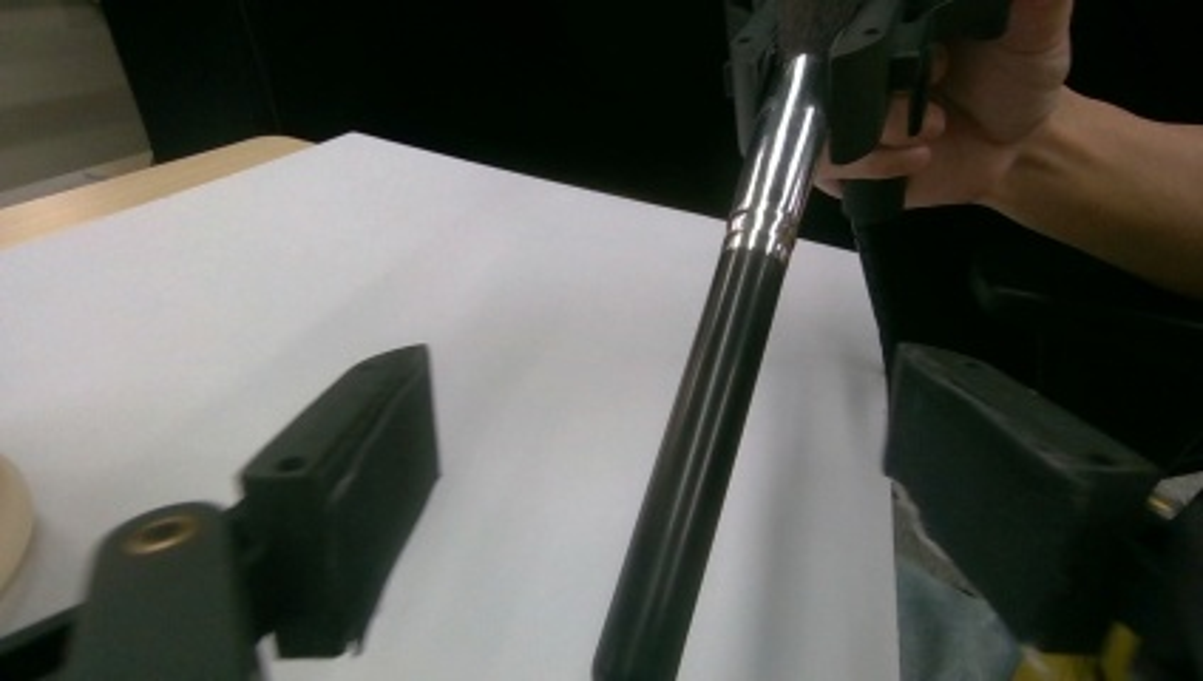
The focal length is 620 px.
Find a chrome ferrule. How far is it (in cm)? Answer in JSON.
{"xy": [790, 126], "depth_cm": 11.4}
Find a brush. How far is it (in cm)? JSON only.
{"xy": [645, 634], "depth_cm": 6.7}
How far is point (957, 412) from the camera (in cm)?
7.4
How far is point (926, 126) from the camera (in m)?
0.20
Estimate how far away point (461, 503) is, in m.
0.24
